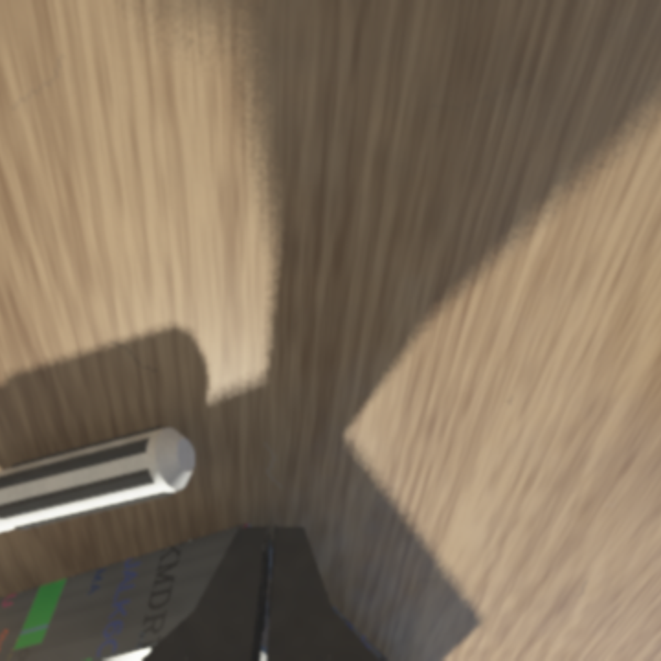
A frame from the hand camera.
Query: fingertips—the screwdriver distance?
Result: 5.1cm
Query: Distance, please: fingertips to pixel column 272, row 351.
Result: 4.8cm
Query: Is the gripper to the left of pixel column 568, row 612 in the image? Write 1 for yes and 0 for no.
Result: 1
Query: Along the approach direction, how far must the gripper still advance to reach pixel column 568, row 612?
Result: 0.8cm
